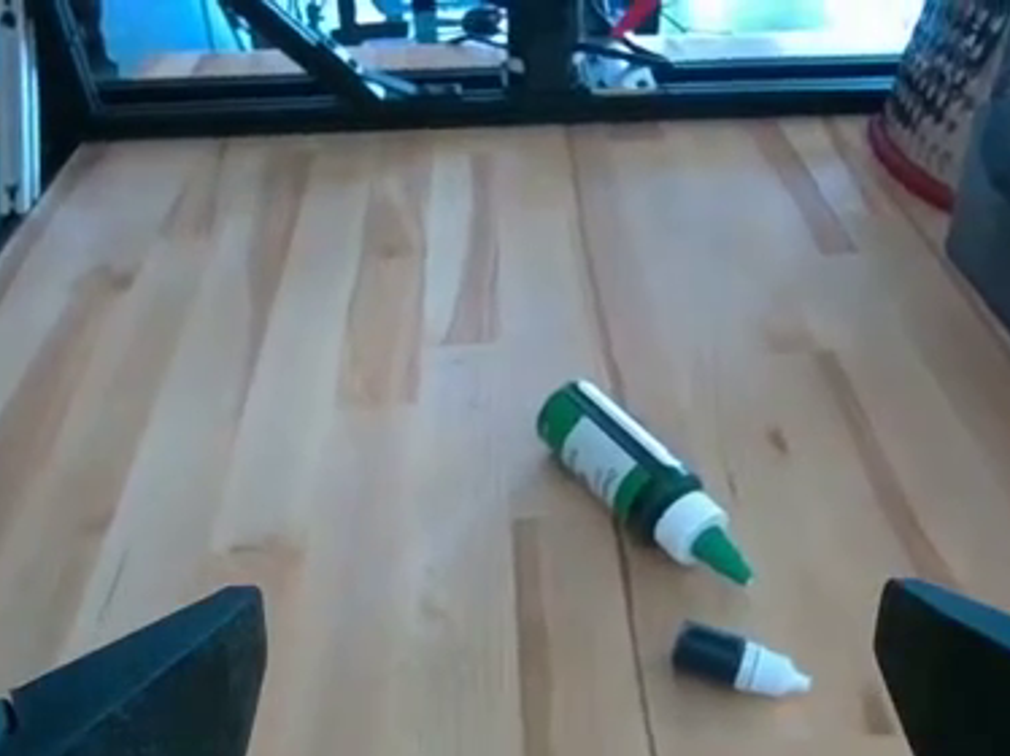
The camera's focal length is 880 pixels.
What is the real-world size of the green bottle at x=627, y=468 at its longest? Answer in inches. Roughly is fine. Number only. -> 5
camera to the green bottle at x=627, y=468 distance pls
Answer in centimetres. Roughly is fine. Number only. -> 36
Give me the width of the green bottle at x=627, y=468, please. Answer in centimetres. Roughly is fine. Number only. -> 3
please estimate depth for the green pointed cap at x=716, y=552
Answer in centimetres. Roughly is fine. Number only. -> 34
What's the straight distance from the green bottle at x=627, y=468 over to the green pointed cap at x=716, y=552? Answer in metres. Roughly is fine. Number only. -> 0.05
